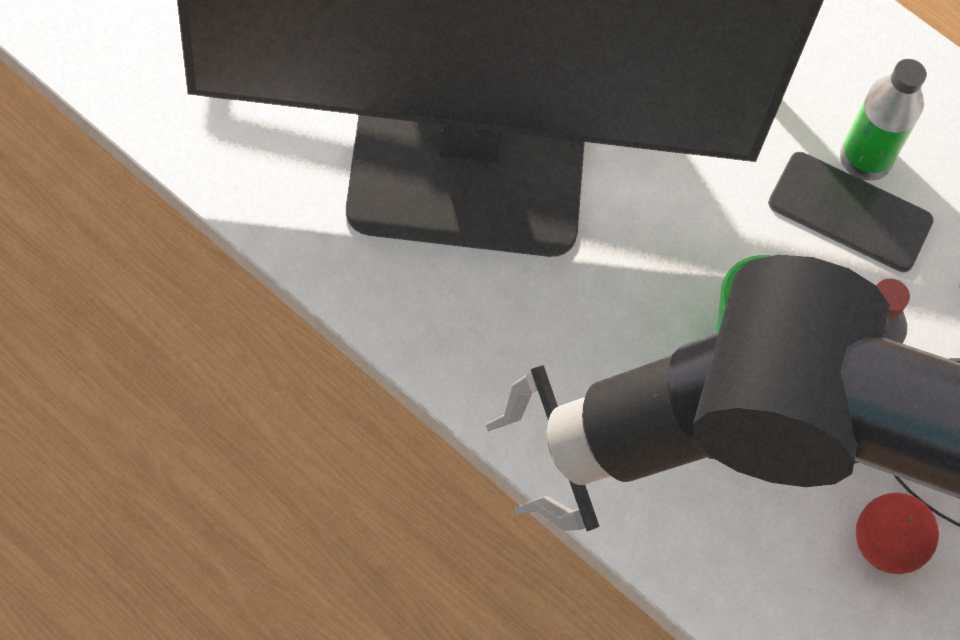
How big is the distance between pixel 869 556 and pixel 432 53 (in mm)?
575

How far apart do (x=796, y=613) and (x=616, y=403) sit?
447mm

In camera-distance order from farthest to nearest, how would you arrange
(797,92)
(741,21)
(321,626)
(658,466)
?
(321,626) → (797,92) → (741,21) → (658,466)

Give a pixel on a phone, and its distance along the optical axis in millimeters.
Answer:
[851, 211], 1772 millimeters

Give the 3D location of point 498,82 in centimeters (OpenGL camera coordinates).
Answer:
(1.6, 20.9, -162.0)

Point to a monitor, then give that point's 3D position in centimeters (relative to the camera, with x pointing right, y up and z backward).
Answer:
[499, 85], at (1.7, 20.7, -162.5)

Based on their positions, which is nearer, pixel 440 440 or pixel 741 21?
pixel 741 21

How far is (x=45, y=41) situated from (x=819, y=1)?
2.504 ft

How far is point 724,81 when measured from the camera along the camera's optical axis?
5.210 ft

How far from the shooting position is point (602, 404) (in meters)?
1.252

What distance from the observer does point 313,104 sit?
5.513 feet

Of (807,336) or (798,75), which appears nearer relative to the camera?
(807,336)

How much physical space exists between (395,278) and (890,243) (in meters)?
0.474

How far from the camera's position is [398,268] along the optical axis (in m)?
1.715

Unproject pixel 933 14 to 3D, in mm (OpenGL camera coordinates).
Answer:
(694, 467, -2819)

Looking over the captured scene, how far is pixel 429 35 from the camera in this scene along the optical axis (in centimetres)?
156.6

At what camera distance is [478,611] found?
235.0 cm

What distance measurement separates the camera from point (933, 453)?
1.139m

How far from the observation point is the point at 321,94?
1663mm
